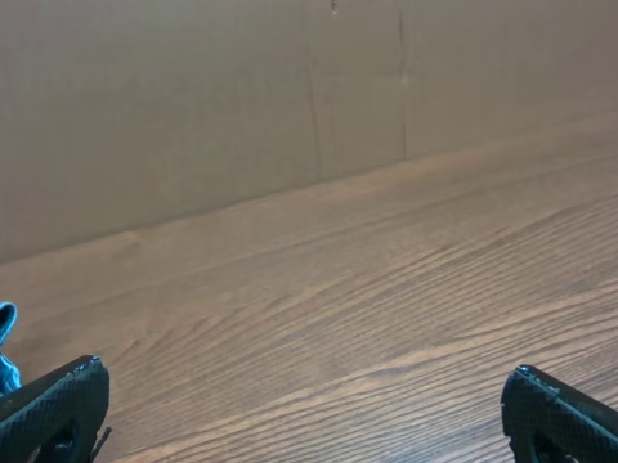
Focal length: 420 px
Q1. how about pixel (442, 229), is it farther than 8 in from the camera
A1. Yes.

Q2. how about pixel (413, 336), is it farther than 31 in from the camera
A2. No.

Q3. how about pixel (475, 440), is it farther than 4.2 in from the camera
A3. Yes.

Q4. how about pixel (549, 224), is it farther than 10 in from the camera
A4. Yes.

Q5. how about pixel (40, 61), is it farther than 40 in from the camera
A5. No.

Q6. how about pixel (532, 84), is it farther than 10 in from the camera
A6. Yes.

